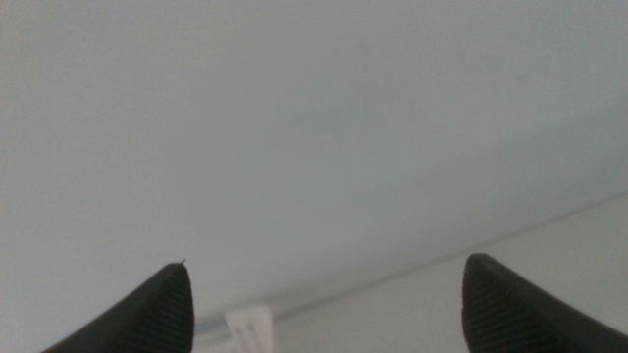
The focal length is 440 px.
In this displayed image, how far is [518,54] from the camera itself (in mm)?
556

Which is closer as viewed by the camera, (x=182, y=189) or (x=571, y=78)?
(x=182, y=189)

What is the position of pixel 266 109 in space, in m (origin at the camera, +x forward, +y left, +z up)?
(0.513, 0.061, 0.080)

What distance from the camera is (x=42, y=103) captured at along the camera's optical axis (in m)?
0.448

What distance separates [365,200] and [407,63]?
198mm

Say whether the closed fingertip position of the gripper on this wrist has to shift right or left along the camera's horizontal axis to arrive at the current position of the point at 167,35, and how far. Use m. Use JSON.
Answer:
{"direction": "left", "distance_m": 0.155}

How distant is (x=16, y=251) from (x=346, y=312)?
0.432m

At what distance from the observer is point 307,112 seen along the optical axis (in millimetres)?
528

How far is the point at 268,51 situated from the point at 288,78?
3.9 centimetres

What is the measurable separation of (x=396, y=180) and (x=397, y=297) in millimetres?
170

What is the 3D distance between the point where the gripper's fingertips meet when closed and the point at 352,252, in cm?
56.3

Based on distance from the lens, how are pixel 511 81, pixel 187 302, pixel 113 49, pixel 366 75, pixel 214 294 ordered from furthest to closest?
1. pixel 214 294
2. pixel 511 81
3. pixel 366 75
4. pixel 113 49
5. pixel 187 302

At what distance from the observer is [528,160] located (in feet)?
2.140

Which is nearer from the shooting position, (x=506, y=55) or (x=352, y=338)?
(x=506, y=55)

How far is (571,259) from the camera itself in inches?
24.17

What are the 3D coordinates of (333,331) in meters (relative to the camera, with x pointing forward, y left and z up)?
(0.621, -0.020, -0.214)

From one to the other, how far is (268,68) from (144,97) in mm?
134

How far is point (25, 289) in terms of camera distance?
0.565 meters

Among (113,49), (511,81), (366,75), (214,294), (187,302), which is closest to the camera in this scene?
(187,302)

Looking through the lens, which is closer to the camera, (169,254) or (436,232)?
(169,254)

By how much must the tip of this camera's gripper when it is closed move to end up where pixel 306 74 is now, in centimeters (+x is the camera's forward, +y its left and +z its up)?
(38.3, 1.8, 14.7)

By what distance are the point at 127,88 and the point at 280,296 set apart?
1.254 feet

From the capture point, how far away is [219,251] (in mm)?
612

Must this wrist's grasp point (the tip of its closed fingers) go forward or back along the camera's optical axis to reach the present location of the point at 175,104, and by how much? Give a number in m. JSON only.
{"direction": "forward", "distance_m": 0.364}

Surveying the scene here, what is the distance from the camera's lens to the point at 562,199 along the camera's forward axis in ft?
2.328

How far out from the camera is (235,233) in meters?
0.602

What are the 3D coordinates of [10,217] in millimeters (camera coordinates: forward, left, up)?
(508, 352, -44)
